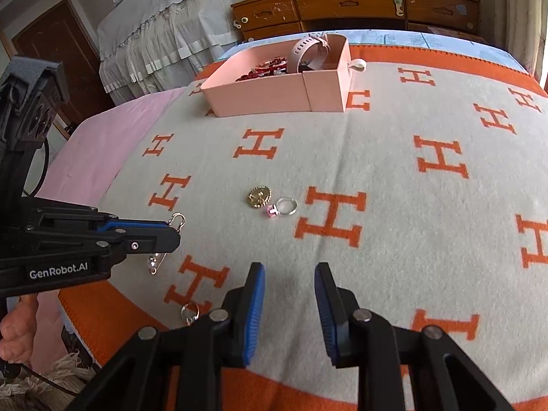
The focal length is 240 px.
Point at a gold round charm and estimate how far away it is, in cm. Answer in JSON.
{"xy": [258, 197], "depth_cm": 19.0}
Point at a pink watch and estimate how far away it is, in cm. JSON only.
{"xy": [304, 45], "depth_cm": 22.2}
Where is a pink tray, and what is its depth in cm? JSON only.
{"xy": [324, 89], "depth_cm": 21.3}
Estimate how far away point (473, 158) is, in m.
0.159
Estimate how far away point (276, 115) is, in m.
0.255
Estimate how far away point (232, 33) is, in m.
1.065
